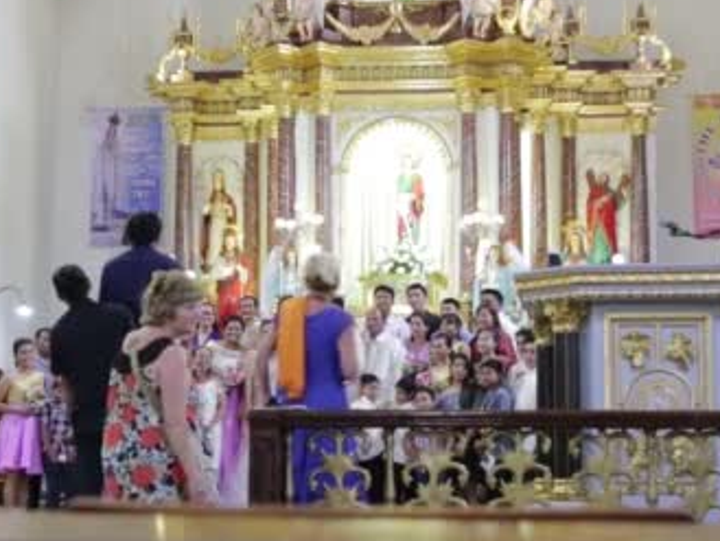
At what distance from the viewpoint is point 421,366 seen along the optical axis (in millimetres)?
8825

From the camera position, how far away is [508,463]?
568cm

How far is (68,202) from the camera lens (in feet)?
63.5

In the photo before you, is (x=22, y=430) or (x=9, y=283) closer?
(x=22, y=430)

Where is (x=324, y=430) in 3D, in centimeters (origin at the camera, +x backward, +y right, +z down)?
(-601, -14, 65)

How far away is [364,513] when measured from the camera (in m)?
1.70

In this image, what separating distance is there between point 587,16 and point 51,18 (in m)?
7.09

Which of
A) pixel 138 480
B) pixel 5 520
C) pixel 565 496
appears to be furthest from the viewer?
pixel 565 496

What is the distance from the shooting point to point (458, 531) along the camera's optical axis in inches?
55.1

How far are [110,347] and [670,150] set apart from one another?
544 inches

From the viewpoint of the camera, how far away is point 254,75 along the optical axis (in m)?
18.0

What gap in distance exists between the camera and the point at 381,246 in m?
17.8

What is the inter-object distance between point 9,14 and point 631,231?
8.06 meters

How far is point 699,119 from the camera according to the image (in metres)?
18.6

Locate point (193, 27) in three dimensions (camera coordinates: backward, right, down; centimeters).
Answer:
(-1929, -217, -316)

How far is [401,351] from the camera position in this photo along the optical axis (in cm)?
958

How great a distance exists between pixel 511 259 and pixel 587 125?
2391 mm

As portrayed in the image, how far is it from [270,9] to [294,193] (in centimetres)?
225

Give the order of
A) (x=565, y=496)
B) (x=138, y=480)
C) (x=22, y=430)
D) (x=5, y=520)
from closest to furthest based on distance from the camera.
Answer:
(x=5, y=520) → (x=138, y=480) → (x=565, y=496) → (x=22, y=430)

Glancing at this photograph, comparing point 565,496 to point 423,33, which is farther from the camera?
point 423,33

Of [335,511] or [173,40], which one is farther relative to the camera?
[173,40]

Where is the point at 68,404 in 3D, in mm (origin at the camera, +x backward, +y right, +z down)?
(-6019, -1189, 545)

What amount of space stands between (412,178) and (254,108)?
85.8 inches
